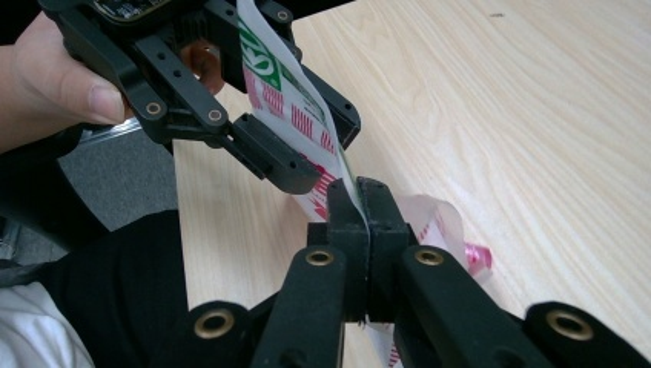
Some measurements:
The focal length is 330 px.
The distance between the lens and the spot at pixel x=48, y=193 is 37 cm.
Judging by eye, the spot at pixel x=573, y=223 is 24 cm from the camera.
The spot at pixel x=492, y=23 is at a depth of 36 cm.
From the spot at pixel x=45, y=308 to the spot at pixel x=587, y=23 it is 60 cm.
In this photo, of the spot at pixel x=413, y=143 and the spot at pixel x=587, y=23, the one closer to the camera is the spot at pixel x=413, y=143.
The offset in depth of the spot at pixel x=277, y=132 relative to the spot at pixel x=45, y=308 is -16 cm.
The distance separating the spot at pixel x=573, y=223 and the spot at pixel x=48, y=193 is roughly 51 cm.
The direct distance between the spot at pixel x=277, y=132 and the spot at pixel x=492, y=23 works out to 33 cm.
